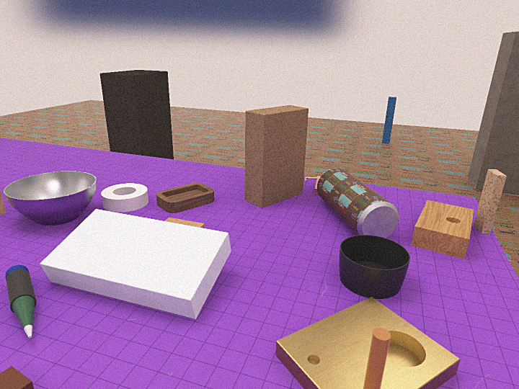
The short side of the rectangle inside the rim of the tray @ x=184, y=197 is 0.03 metres.
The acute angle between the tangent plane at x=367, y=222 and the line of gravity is 1°.
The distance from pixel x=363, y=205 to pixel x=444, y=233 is 0.09 metres.
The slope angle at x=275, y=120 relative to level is 90°.
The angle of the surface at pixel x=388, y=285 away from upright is 6°.
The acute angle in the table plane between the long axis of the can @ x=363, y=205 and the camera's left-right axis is 76°.
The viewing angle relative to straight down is 68°.
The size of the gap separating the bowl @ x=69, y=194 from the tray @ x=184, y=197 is 0.08 metres.
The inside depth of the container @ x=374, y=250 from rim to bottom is 0.03 metres.
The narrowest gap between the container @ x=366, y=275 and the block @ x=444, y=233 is 0.07 metres.
